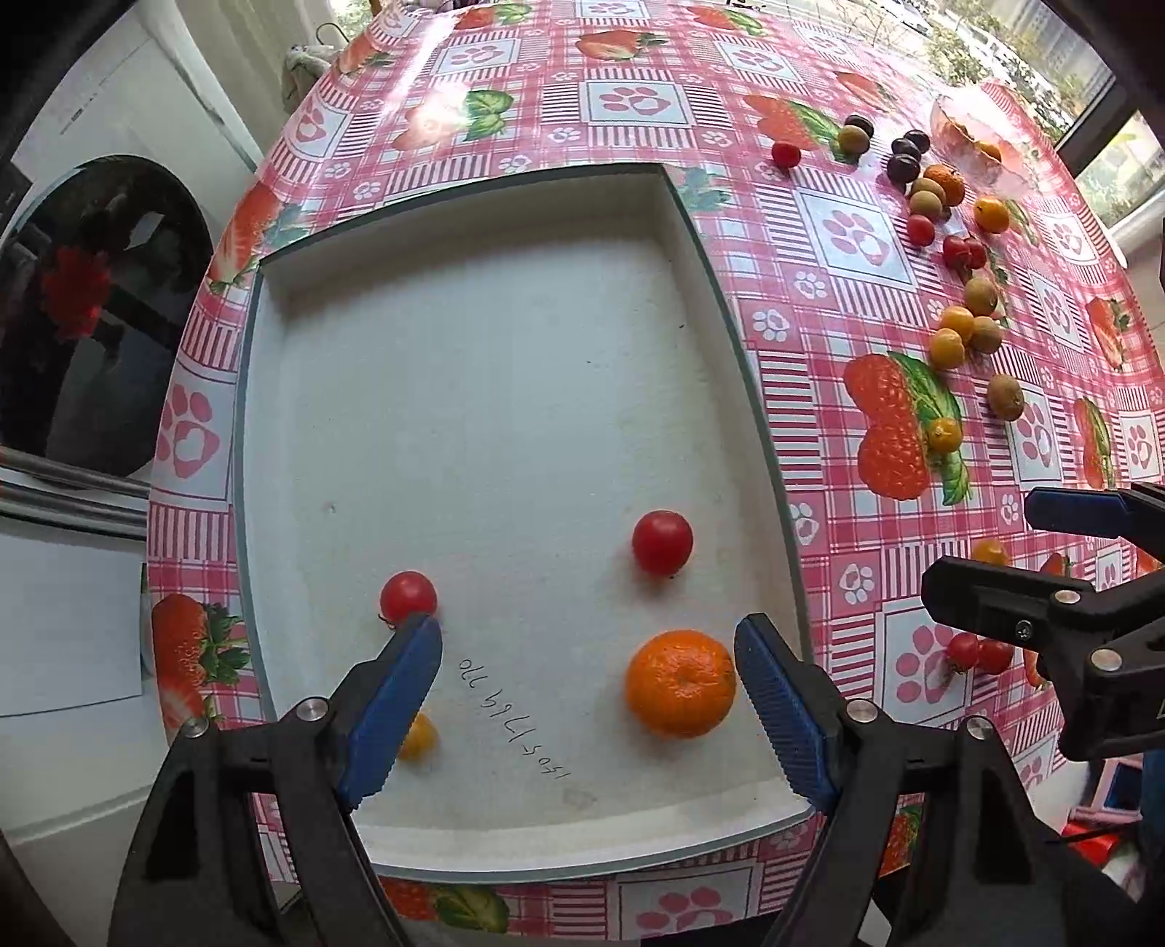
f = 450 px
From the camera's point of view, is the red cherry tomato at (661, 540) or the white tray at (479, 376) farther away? The white tray
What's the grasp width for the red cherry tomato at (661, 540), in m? Approx. 0.022 m
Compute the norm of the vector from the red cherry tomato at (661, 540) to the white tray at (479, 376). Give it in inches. Approx. 4.0 in
